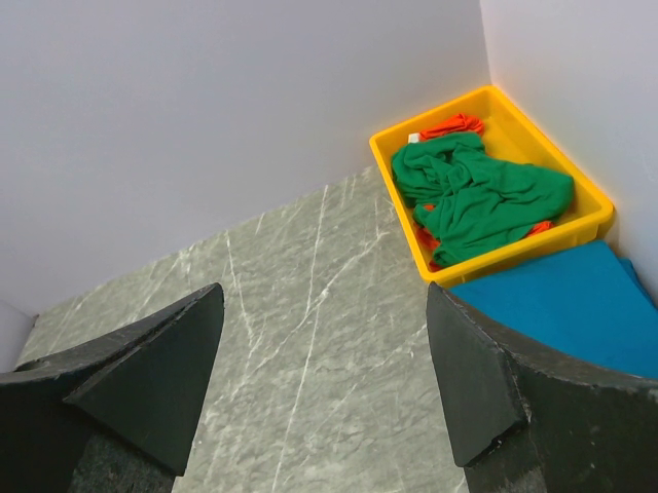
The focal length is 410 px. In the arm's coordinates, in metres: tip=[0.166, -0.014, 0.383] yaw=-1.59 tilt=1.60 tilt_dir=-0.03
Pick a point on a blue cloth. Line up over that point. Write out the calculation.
Blue cloth: pixel (579, 300)
Spot straight below the gripper: (481, 489)
Gap right in the image ≈ 0.155 m
Gap up in the image ≈ 0.180 m
Image right, in the arm's axes = (cos(yaw), sin(yaw)) = (cos(-1.59), sin(-1.59)) = (-0.019, -1.000)
Image up, in the arm's axes = (-sin(yaw), cos(yaw)) = (1.000, -0.019)
Move = gap right * image right + gap up * image up = 0.155 * (-0.019, -1.000) + 0.180 * (1.000, -0.019) = (0.177, -0.158) m
Target = tip + move = (0.166, -0.014) + (0.177, -0.158) = (0.343, -0.172) m
Length of the move = sqrt(0.177^2 + (-0.158)^2) = 0.237 m
Lined up before moving (within 0.02 m)? 0.237 >= 0.02, so no
